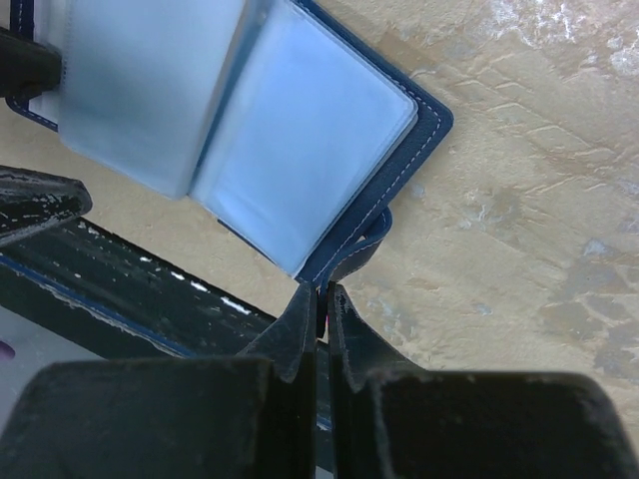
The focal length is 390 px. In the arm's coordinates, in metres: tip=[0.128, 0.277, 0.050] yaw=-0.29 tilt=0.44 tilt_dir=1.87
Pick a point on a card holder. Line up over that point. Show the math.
Card holder: pixel (322, 237)
Spot straight below the gripper: (335, 266)
Gap right in the image ≈ -0.006 m
Gap up in the image ≈ 0.012 m
Image right, in the arm's axes = (cos(yaw), sin(yaw)) = (cos(-0.29), sin(-0.29)) = (0.958, -0.286)
Image up, in the arm's axes = (-sin(yaw), cos(yaw)) = (0.286, 0.958)
Move = gap right × image right + gap up × image up = -0.006 × (0.958, -0.286) + 0.012 × (0.286, 0.958) = (-0.002, 0.013) m
Goal = tip + move = (0.128, 0.277) + (-0.002, 0.013) = (0.126, 0.290) m
Distance to move = √((-0.002)² + 0.013²) = 0.013 m
Lined up before moving (within 0.02 m)? 0.013 < 0.02, so yes
